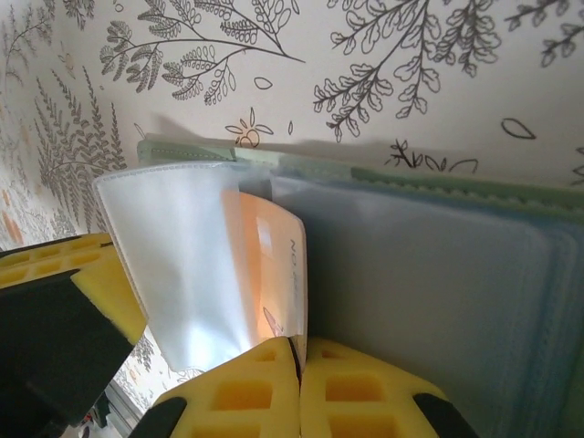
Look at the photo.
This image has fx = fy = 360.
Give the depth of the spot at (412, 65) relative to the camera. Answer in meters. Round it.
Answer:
The depth is 0.07 m.
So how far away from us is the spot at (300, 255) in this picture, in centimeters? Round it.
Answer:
Its depth is about 8 cm.
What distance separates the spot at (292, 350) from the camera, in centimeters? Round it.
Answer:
The depth is 8 cm.
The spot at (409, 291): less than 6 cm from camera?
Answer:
No.
